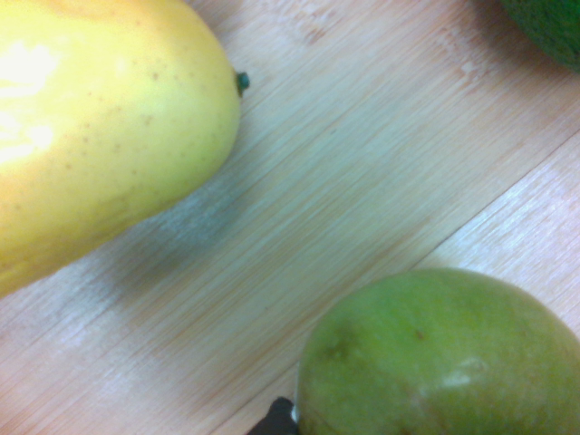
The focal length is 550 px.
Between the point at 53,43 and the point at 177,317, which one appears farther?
the point at 177,317

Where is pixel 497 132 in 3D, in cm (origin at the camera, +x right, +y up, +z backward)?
(6.5, 2.5, -17.4)

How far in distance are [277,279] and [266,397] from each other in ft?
0.117

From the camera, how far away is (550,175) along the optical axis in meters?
0.177

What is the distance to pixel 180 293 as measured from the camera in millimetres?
162

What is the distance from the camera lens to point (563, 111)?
177mm

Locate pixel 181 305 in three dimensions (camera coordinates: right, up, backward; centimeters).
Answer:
(-3.2, -2.8, -16.2)

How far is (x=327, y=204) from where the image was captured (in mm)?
167

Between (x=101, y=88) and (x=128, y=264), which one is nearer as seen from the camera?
(x=101, y=88)

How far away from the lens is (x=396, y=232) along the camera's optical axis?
0.559 ft

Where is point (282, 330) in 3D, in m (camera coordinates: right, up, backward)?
(-0.003, -0.036, -0.167)

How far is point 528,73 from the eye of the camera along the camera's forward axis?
0.573 feet

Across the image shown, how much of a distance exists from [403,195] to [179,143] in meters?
0.081

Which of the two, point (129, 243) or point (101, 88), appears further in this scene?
point (129, 243)

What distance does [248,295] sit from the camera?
16.5 centimetres

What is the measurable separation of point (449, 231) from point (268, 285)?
59 millimetres

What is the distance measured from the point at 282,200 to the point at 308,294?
30 mm

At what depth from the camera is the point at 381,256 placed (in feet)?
0.558

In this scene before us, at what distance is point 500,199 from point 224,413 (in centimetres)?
10.8

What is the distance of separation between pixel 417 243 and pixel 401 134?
0.112 feet

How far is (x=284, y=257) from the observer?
0.544 ft
